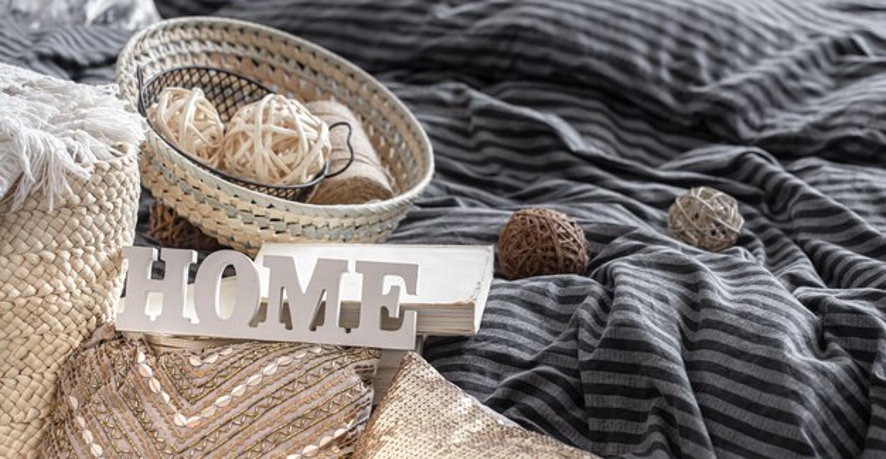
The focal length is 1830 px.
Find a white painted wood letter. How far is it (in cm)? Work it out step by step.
Location: (387, 302)
Endpoints: (385, 262), (387, 344)
Apparent size = sqrt((387 - 385)^2 + (344 - 262)^2) = 82 px
Physical size: about 6.0 cm
Distance from the camera = focal length * physical size / apparent size = 1830 * 6.0 / 82 = 133.9 cm
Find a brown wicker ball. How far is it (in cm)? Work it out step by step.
Location: (541, 244)
Endpoints: (498, 245), (586, 244)
Apparent size = sqrt((586 - 498)^2 + (245 - 244)^2) = 88 px
Physical size: about 7.3 cm
Distance from the camera = focal length * physical size / apparent size = 1830 * 7.3 / 88 = 151.8 cm
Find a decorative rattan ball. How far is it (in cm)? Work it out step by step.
Location: (275, 142)
Endpoints: (222, 145), (329, 142)
Apparent size = sqrt((329 - 222)^2 + (145 - 142)^2) = 107 px
Physical size: about 8.7 cm
Distance from the camera = focal length * physical size / apparent size = 1830 * 8.7 / 107 = 148.8 cm
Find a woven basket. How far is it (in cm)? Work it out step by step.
Location: (286, 80)
Endpoints: (119, 57), (411, 201)
Apparent size = sqrt((411 - 119)^2 + (201 - 57)^2) = 326 px
Physical size: about 29.8 cm
Distance from the camera = focal length * physical size / apparent size = 1830 * 29.8 / 326 = 167.3 cm
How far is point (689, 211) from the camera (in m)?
1.628
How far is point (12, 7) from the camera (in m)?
1.874
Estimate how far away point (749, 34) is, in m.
1.891
